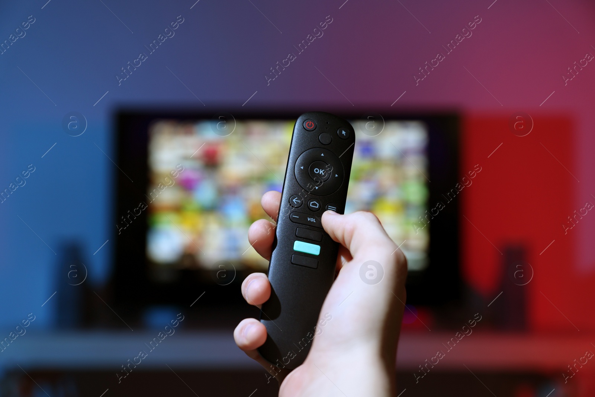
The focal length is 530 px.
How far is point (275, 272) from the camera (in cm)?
30.8
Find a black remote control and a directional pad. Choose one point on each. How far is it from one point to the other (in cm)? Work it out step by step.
Black remote control: pixel (306, 235), depth ≈ 31.2 cm
Directional pad: pixel (319, 171), depth ≈ 32.1 cm
Gap in the image plane ≈ 3.9 cm
Depth gap = 32.1 − 31.2 = 0.9 cm
Total distance = √(gap in the image plane² + depth gap²) = √(3.9² + 0.9²) = 4.0 cm
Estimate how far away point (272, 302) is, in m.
0.302
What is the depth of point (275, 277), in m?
0.307
